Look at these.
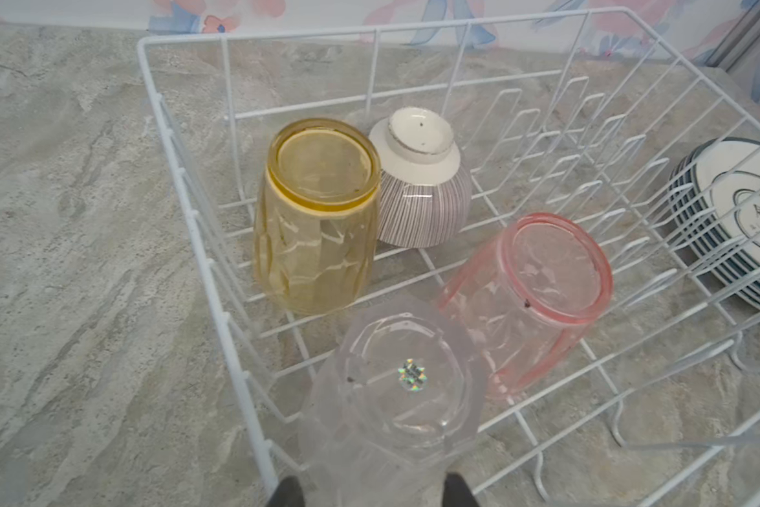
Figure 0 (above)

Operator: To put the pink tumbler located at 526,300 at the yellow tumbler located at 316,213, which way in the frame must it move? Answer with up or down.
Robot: up
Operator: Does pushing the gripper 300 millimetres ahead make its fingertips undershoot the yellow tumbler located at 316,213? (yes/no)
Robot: no
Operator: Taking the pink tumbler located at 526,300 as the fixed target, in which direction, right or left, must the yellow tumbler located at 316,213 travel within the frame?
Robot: right
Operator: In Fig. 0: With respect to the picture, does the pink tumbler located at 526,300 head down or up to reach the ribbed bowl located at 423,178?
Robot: up
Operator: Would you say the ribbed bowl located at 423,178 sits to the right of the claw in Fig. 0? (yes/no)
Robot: yes
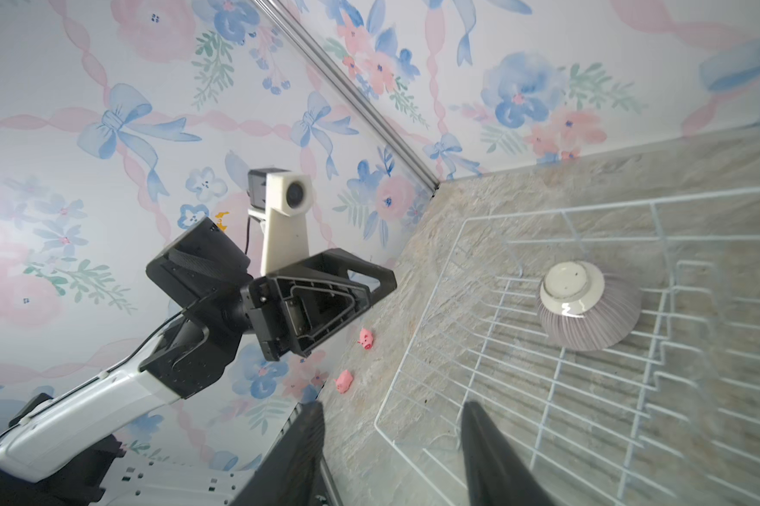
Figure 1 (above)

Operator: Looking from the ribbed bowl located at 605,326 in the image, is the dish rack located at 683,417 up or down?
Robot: down
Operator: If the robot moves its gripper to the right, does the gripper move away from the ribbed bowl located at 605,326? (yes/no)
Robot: no
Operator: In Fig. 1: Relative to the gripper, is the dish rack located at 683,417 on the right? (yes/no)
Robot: yes
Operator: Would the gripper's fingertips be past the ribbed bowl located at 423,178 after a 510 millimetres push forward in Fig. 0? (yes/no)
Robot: yes
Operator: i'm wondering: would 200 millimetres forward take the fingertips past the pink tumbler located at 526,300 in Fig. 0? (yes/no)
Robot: yes
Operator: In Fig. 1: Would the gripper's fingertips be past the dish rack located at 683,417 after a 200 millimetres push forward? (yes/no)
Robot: yes
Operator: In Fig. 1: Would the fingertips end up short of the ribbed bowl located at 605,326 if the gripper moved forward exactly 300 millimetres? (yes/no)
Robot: no
